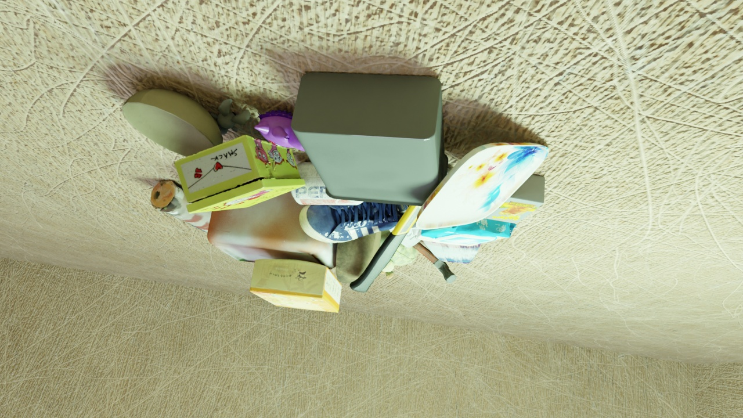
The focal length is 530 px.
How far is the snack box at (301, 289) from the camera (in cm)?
109.1
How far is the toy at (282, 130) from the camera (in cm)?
79.3
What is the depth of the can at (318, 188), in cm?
95.5
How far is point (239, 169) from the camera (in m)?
0.793
